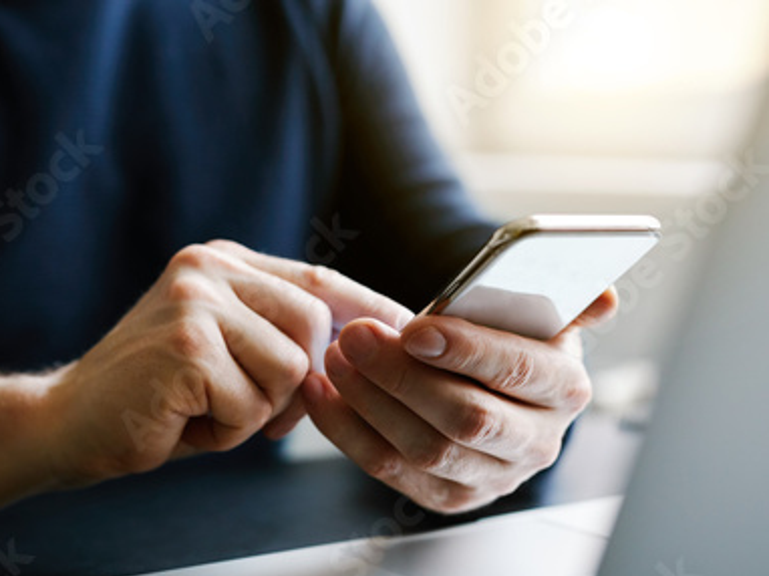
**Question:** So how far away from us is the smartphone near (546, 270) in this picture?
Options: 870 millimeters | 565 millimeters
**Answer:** 565 millimeters

